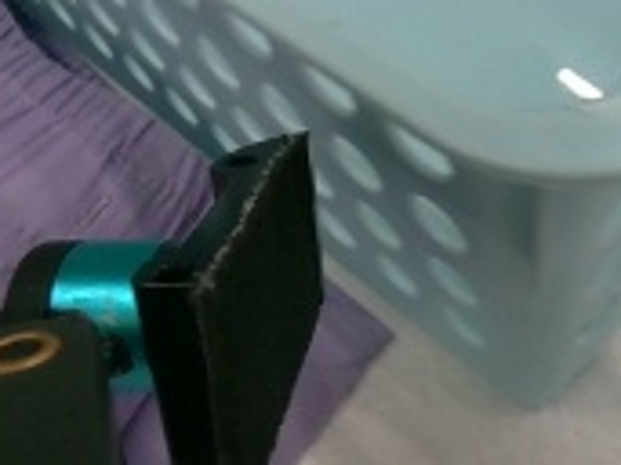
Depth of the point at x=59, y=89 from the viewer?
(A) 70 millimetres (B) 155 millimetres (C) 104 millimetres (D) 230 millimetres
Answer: B
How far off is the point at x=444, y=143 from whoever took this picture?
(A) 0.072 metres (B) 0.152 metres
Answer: A
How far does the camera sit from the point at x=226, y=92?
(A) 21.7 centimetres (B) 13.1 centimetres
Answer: B
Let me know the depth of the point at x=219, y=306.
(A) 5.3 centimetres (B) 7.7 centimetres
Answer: B
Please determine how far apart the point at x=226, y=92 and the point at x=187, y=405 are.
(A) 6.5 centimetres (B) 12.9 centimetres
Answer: A
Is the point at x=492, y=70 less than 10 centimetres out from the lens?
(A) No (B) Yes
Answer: A
